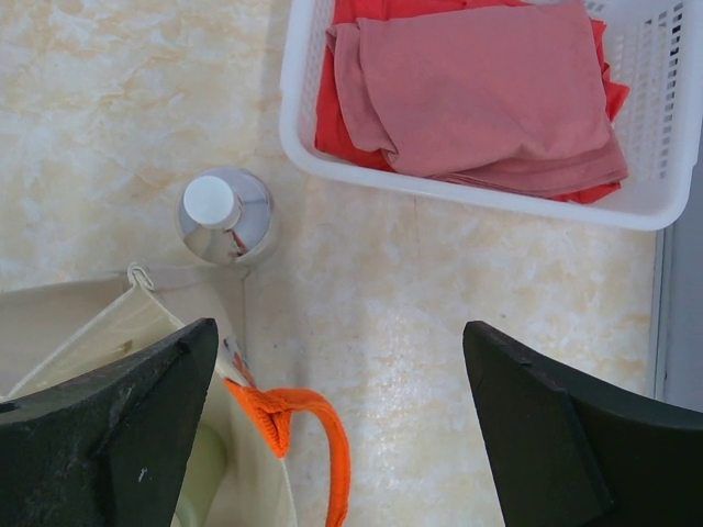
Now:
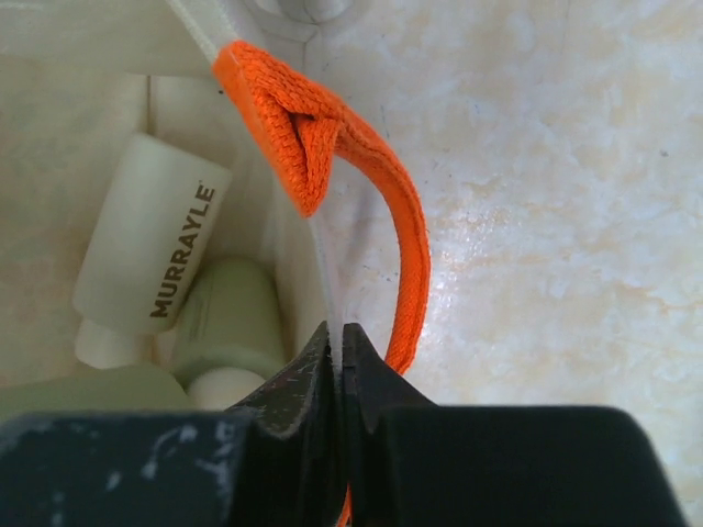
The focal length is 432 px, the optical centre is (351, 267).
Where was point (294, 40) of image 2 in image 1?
[235, 277]
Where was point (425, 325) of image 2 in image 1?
[365, 473]
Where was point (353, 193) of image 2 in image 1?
[292, 379]
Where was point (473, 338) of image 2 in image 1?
[405, 477]
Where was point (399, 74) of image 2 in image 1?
[313, 290]
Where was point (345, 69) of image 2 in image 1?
[274, 292]
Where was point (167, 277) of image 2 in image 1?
hidden
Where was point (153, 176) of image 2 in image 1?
hidden
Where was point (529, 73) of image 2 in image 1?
[402, 277]
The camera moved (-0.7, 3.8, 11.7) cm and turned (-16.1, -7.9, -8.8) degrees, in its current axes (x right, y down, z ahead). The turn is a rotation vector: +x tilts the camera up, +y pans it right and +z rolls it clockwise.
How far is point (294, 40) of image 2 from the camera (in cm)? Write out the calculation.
Same point in image 1: (235, 277)
Lens distortion: small
With the camera's turn undone = (235, 277) rotated by (16.1, 7.9, 8.8) degrees = (303, 141)
Shift in y = 141 - 40 = 101 px
Pixels from centre = 141 - 267 = -126 px
Depth = (focal length * move down - pixels from centre * move ahead) / shift = (432 * 3.8 - (-126) * 11.7) / 101 = (1641.6 - (-1474.2)) / 101 = 3115.8 / 101 = 30.8 cm
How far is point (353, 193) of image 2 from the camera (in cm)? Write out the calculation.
Same point in image 1: (292, 379)
Lens distortion: small
With the camera's turn undone = (292, 379) rotated by (16.1, 7.9, 8.8) degrees = (346, 250)
Shift in y = 250 - 193 = 57 px
Pixels from centre = 250 - 267 = -17 px
Depth = (focal length * move down - pixels from centre * move ahead) / shift = (432 * 3.8 - (-17) * 11.7) / 57 = (1641.6 - (-198.9)) / 57 = 1840.5 / 57 = 32.3 cm
